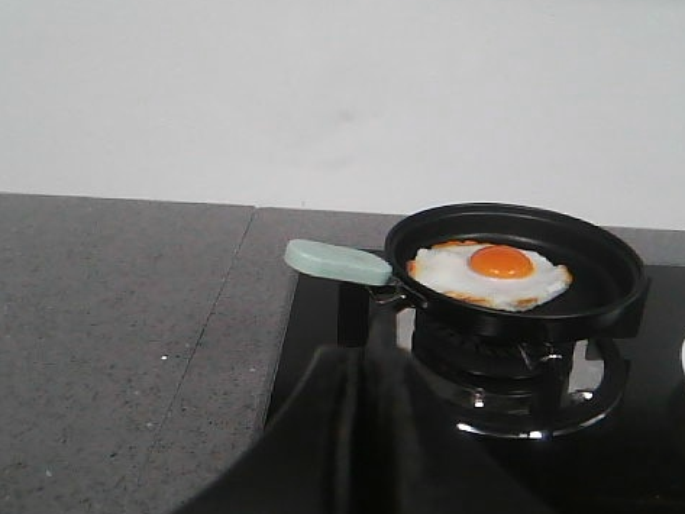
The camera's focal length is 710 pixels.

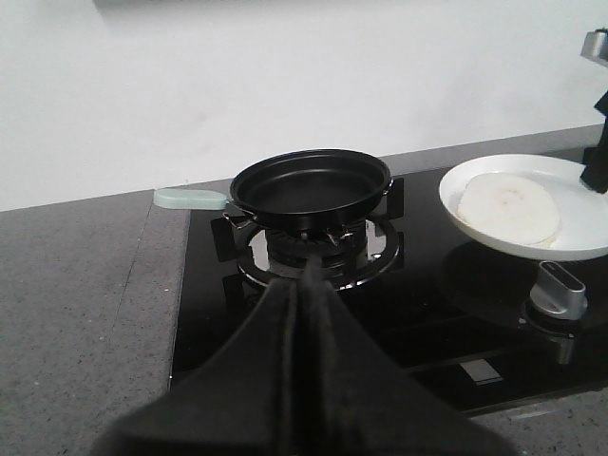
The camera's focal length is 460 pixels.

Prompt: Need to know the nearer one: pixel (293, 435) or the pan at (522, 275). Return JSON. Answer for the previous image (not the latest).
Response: {"value": "pixel (293, 435)"}

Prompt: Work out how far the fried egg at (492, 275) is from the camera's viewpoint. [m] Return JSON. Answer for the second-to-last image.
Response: {"value_m": 0.458}

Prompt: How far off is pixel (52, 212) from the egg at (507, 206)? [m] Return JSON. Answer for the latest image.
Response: {"value_m": 0.617}

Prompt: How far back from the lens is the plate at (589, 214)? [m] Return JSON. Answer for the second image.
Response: {"value_m": 0.458}

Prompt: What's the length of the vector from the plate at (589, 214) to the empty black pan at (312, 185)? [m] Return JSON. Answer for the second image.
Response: {"value_m": 0.282}

